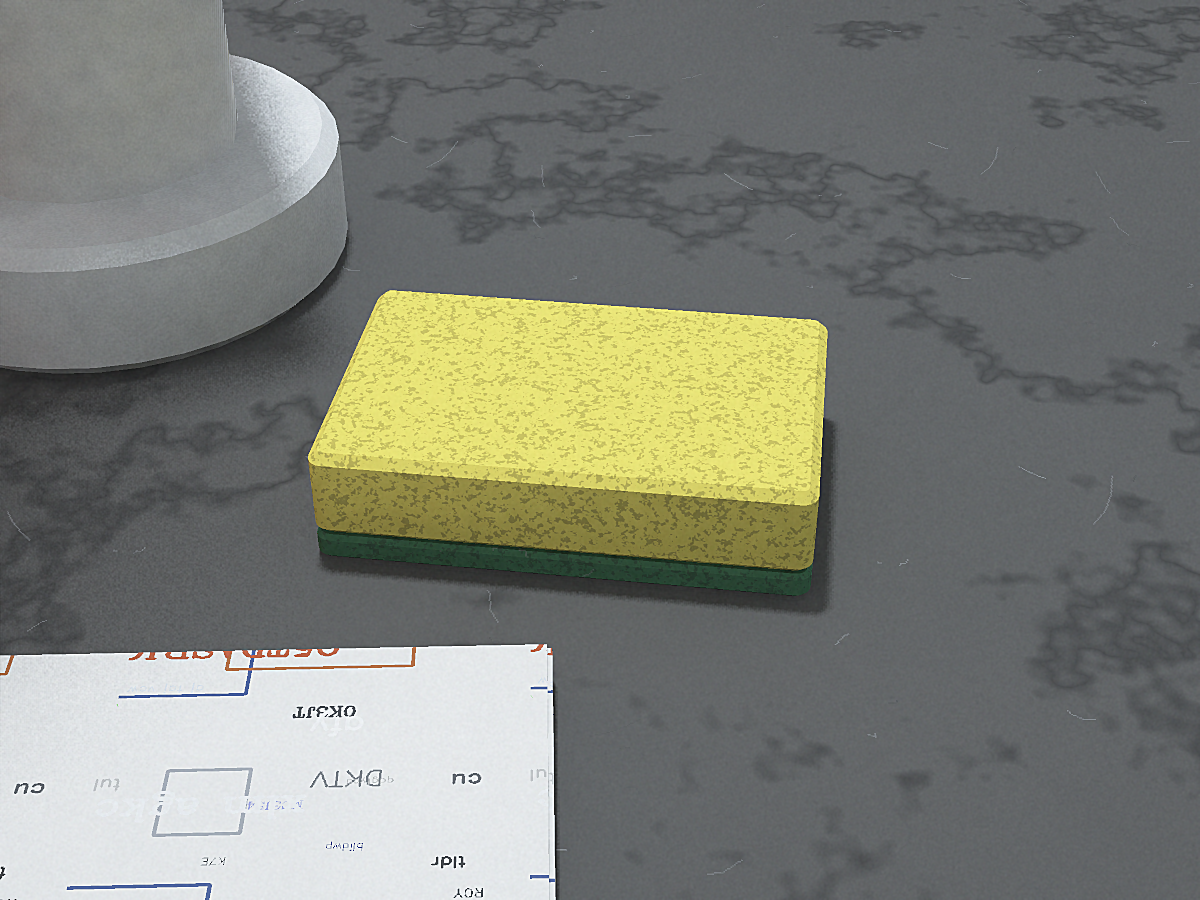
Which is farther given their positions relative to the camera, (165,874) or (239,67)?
(239,67)

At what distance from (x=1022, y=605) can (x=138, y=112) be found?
0.234 meters

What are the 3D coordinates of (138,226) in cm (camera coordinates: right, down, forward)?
(-11.0, -5.3, 41.4)

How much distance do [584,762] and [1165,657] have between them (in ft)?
0.388

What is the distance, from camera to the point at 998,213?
0.491 meters

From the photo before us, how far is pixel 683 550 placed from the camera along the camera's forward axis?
35.6 centimetres

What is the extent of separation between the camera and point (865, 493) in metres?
0.388

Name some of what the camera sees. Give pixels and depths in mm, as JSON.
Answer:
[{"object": "sponge", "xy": [577, 442], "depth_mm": 358}]

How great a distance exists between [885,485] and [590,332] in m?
0.075

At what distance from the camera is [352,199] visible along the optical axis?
0.497 meters

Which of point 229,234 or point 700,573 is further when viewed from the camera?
point 229,234

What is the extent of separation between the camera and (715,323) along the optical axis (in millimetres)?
395

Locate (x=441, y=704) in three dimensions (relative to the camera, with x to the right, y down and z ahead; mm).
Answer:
(-29, 47, 321)

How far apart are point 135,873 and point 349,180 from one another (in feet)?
0.863

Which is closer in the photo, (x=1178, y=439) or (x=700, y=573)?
(x=700, y=573)

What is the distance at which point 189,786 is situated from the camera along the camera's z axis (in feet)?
1.001

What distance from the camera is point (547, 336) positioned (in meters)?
0.390

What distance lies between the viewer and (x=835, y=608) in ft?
1.172
